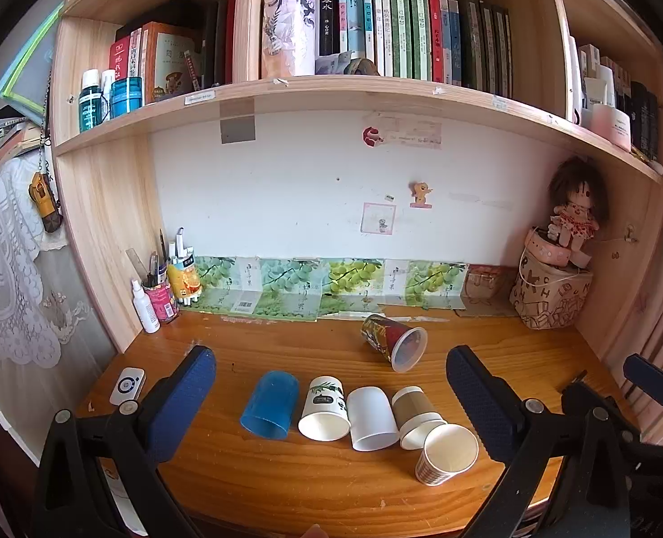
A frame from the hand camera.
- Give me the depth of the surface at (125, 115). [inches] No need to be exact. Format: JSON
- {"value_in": 9}
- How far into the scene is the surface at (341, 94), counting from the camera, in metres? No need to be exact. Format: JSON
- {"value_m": 0.26}
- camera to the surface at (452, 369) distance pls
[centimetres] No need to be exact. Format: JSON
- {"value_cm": 10}
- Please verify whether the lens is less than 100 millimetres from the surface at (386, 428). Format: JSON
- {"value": false}
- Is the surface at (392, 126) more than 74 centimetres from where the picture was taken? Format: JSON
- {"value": false}
